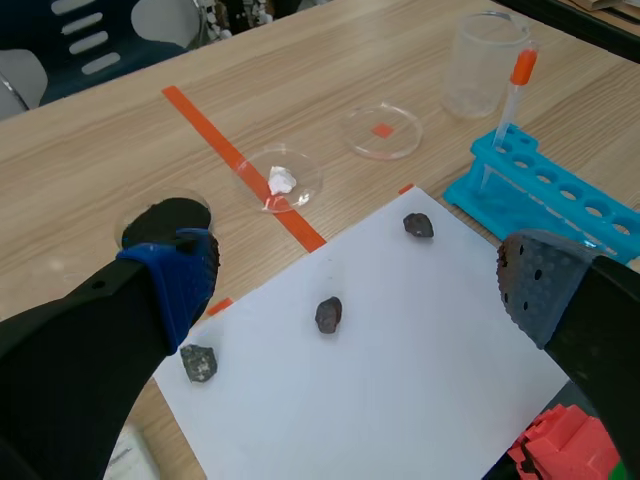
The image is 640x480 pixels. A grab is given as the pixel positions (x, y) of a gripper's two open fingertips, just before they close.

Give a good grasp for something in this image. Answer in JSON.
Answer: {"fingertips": [[303, 316], [354, 319]]}

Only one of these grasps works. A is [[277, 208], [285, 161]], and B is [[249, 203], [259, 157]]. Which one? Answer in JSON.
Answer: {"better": "A", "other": "misses"}

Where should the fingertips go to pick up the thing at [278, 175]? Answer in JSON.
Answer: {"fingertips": [[258, 186], [306, 181]]}

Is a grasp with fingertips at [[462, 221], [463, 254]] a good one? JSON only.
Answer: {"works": false, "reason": "misses"}

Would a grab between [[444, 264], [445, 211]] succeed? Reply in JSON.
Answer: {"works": false, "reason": "misses"}

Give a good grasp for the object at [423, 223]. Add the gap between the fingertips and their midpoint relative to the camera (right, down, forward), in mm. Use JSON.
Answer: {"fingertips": [[391, 229], [445, 230]], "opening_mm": 50, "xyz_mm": [88, -16, 365]}

